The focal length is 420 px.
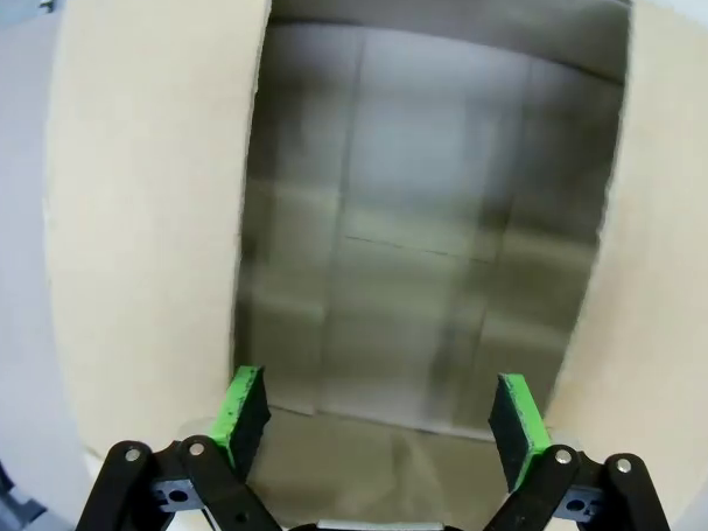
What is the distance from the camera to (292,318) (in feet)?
0.877

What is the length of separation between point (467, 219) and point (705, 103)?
0.489ft

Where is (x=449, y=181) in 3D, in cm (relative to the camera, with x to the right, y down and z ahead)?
(5.4, -4.8, 23.1)

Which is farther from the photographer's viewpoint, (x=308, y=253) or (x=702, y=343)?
(x=308, y=253)

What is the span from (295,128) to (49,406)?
1.257ft

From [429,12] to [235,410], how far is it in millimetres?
219

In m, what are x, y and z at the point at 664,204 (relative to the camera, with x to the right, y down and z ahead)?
(0.105, -0.021, 0.115)

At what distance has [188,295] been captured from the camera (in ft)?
0.475

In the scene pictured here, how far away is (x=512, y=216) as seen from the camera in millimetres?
230

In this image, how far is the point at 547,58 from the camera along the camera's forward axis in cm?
20.2

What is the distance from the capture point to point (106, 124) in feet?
0.429

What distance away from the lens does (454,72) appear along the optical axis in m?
0.215

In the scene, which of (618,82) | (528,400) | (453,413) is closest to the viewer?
(528,400)

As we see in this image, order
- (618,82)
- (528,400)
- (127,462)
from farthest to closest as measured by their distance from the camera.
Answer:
(618,82) > (528,400) > (127,462)

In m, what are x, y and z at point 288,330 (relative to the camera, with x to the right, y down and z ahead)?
(-0.042, 0.042, 0.270)

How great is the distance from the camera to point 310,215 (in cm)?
25.0

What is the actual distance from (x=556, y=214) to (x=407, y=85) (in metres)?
0.112

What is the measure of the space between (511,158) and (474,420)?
17.0cm

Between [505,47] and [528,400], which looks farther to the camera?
[505,47]

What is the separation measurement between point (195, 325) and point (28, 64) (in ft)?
1.043

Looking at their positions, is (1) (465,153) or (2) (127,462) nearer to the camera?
(2) (127,462)

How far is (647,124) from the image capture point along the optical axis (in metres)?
0.109

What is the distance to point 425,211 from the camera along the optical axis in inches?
9.37
